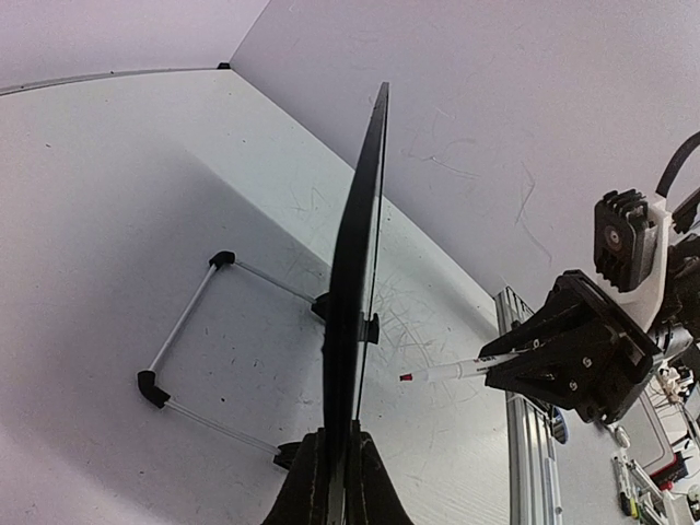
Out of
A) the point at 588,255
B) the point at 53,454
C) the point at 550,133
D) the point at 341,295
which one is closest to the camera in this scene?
the point at 341,295

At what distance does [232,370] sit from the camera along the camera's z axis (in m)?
0.258

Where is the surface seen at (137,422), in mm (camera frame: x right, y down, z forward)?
(-123, 101, 187)

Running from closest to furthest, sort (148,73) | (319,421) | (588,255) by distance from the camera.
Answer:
(319,421), (148,73), (588,255)

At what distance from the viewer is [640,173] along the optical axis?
54.6 centimetres

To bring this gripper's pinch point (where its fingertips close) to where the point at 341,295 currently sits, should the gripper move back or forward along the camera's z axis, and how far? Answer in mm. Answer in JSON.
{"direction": "back", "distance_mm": 29}

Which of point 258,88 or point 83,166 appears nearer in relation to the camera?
point 83,166

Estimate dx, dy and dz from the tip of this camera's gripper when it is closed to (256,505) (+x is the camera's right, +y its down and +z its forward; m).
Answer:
(-0.054, 0.106, 0.102)

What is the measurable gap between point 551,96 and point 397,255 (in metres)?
0.408

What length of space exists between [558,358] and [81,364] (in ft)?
0.944

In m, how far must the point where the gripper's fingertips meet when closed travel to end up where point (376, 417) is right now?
0.238

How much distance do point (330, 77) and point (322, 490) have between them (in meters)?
0.700

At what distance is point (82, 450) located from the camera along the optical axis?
0.154 meters

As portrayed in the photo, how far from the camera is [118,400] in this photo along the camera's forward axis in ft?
0.617

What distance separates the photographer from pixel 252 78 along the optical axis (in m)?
0.690

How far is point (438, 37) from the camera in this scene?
1.870 ft

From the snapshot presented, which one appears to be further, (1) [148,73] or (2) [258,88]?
(2) [258,88]

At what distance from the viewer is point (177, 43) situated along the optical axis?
504 millimetres

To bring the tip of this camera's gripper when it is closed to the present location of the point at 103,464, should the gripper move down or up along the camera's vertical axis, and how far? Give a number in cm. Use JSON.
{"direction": "down", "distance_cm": 6.5}

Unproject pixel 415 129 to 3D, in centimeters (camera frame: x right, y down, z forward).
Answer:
(13.6, -23.1, 64.7)

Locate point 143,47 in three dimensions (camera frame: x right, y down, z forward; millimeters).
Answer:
(-296, -313, 445)

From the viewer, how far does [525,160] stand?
0.611m

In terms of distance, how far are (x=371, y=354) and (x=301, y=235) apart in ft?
0.522

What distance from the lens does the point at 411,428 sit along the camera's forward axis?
0.326 meters

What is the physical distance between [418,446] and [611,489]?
56.6cm

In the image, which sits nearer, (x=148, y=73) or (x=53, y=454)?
(x=53, y=454)

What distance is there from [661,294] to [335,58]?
0.645 meters
